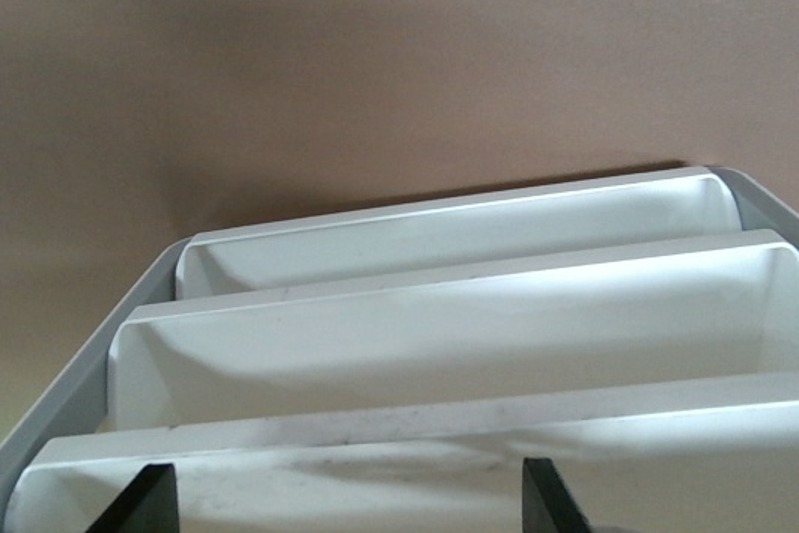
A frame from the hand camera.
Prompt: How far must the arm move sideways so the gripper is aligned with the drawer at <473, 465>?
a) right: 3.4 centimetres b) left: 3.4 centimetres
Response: a

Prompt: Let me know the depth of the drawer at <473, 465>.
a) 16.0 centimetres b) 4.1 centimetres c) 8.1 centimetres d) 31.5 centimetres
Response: a

